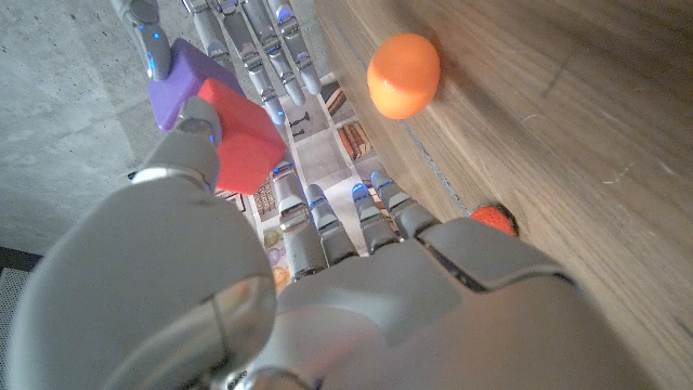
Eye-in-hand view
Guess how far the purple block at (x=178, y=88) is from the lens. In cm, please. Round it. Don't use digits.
fourteen centimetres
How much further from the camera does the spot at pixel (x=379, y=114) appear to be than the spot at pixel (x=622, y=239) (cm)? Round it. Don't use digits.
thirty-seven centimetres
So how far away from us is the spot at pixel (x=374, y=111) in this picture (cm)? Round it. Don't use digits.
fifty-five centimetres
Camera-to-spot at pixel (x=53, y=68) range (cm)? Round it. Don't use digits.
sixty-five centimetres
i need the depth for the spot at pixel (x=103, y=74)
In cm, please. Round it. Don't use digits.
seventy centimetres
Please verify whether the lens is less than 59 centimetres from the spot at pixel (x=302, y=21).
nope
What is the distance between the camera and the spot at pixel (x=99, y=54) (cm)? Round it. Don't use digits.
sixty-seven centimetres
